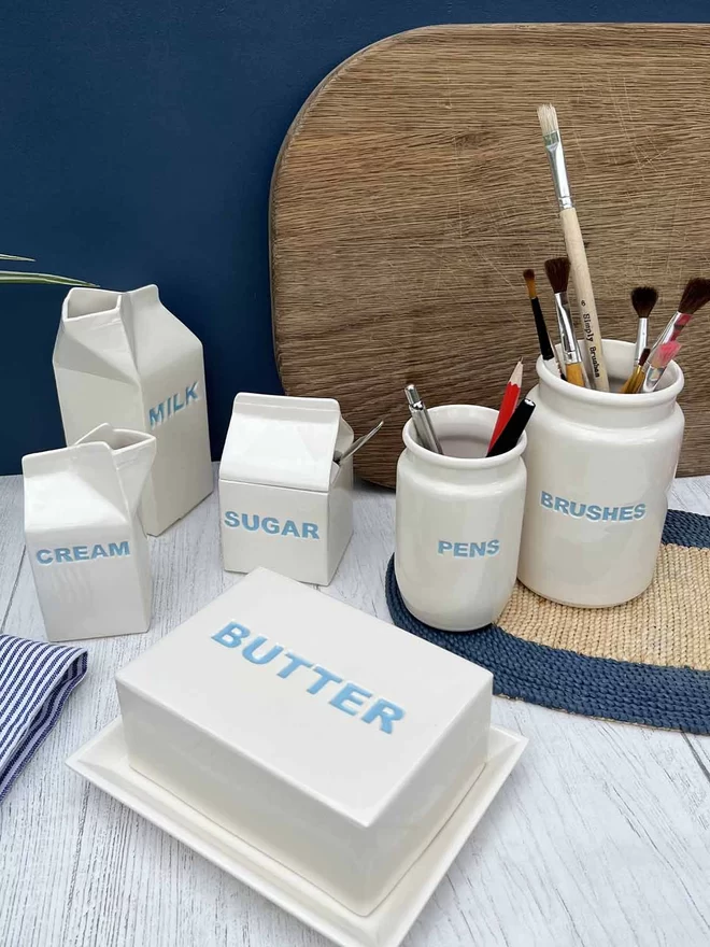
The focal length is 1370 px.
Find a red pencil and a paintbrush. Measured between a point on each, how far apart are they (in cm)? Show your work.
Red pencil: at (508, 403), depth ≈ 71.3 cm
Paintbrush: at (574, 245), depth ≈ 71.2 cm
Gap in the image plane ≈ 8.9 cm
Depth gap = 71.3 - 71.2 = 0.1 cm
Distance = sqrt(gap in the image plane^2 + depth gap^2) = sqrt(8.9^2 + 0.1^2) = 8.9 cm
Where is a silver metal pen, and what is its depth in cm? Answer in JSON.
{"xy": [422, 421], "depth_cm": 71.4}
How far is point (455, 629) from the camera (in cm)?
74.0
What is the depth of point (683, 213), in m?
0.823
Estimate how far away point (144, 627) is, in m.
0.750
